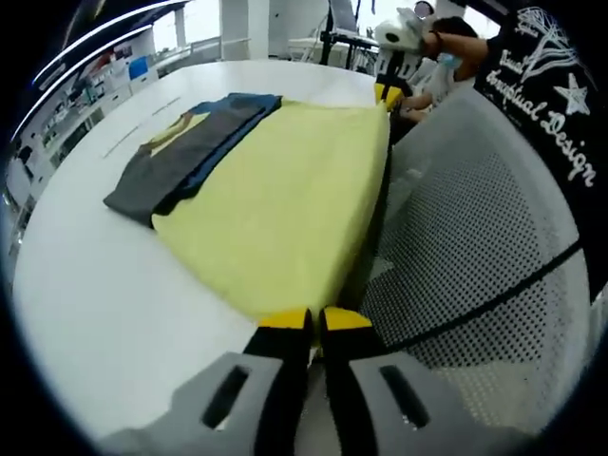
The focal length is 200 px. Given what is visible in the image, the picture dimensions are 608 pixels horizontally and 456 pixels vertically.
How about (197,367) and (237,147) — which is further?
(237,147)

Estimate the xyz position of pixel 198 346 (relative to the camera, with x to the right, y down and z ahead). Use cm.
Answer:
(-9.6, 10.2, 12.4)

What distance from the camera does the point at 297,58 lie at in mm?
2332

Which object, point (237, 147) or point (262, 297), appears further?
point (237, 147)

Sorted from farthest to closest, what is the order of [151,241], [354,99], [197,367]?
[354,99], [151,241], [197,367]

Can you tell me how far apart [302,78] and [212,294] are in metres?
0.577

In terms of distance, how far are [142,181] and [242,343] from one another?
0.813ft

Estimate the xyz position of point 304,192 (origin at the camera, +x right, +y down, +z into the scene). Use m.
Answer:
(-0.009, -0.032, 0.204)

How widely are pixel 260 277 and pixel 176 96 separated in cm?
63.7

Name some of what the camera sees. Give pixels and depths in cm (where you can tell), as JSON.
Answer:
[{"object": "white table", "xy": [104, 304]}, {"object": "yellow garment", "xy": [285, 199], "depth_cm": 20.1}, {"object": "black printed shirt", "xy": [551, 104]}]

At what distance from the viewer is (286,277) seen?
0.143 m

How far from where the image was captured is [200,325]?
0.440 feet

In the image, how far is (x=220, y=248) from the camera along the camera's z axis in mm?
166

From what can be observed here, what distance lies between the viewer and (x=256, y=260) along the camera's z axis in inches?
6.29

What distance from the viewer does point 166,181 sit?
0.205 metres

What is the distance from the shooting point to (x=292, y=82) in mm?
440

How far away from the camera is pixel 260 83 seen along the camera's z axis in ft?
1.416

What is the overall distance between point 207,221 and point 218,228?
0.66 inches
